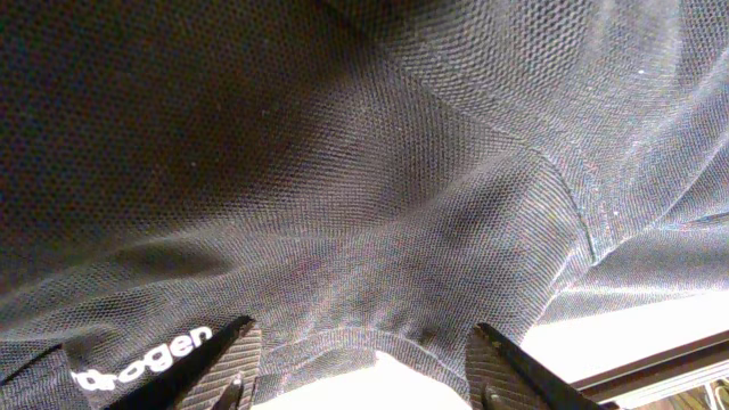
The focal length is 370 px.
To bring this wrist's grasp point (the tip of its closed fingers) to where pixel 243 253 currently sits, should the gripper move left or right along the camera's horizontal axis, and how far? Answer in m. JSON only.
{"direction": "left", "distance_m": 0.031}

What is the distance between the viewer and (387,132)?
0.233 feet

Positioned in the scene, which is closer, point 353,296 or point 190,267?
point 190,267

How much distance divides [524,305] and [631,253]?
10.1 cm

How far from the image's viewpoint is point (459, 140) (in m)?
0.07

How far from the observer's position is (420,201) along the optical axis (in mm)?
89

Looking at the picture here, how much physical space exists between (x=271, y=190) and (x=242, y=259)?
33 mm

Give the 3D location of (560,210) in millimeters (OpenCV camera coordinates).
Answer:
(48, 1, 90)

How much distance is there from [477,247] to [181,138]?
7.4 cm

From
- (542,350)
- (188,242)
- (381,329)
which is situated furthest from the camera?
(542,350)

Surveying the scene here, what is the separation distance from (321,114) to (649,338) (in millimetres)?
320

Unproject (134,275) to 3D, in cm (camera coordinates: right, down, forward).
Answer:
(-5.6, 1.7, 8.9)

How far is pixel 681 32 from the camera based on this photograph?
0.226 feet

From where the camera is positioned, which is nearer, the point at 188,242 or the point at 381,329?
the point at 188,242

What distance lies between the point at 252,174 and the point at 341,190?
0.02m

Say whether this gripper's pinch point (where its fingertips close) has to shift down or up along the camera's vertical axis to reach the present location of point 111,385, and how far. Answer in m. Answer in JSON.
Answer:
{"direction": "down", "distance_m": 0.020}

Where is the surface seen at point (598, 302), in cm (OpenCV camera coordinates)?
(12.4, 5.1, 19.5)

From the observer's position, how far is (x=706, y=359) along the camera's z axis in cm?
30.6

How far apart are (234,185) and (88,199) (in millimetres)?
24

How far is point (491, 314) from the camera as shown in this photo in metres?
0.11

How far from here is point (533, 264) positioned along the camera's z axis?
9.8cm

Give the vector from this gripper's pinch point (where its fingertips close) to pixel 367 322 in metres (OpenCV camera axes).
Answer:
(0.002, 0.008, 0.036)

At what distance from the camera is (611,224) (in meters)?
0.10

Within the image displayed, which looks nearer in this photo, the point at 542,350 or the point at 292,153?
the point at 292,153

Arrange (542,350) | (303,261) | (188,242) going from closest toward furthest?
(188,242)
(303,261)
(542,350)

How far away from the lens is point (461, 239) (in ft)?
0.32

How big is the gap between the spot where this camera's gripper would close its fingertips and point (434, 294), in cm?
3.0
